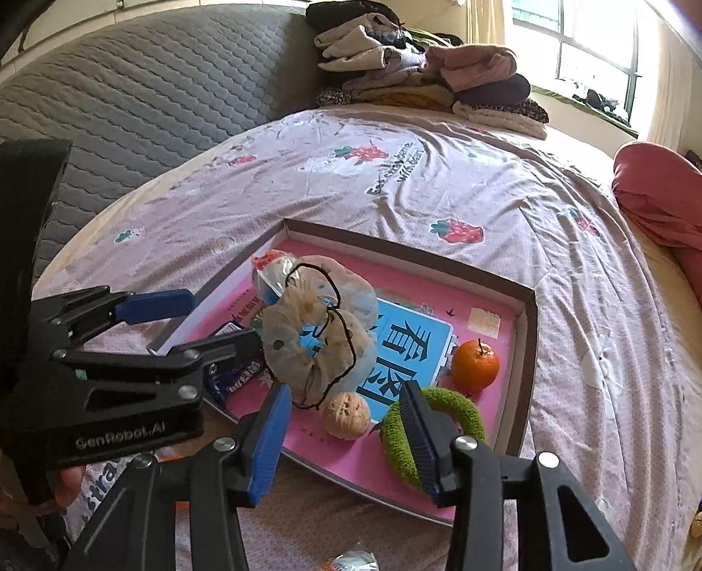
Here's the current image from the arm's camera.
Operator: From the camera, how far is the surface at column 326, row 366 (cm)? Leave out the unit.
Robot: 19.9
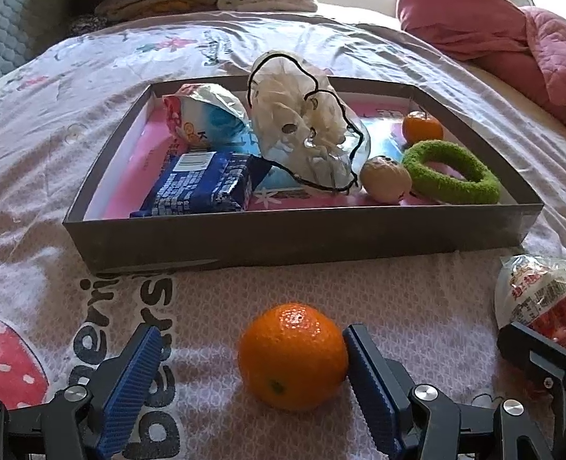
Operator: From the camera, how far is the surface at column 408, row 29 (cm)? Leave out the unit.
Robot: 72.3
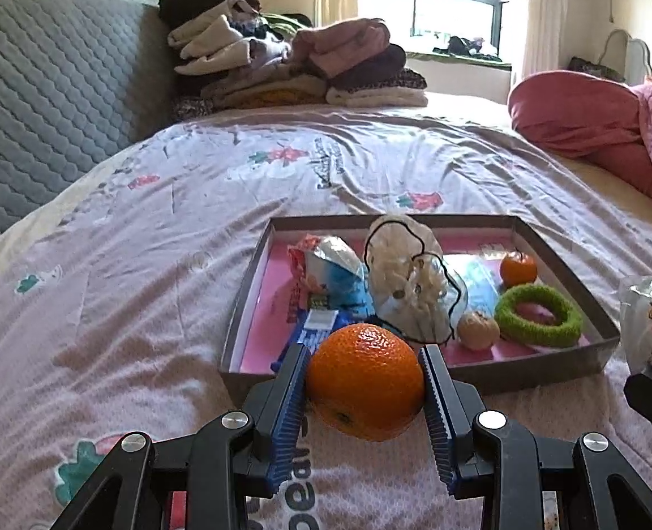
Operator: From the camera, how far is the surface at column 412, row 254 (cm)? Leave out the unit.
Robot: 27.3
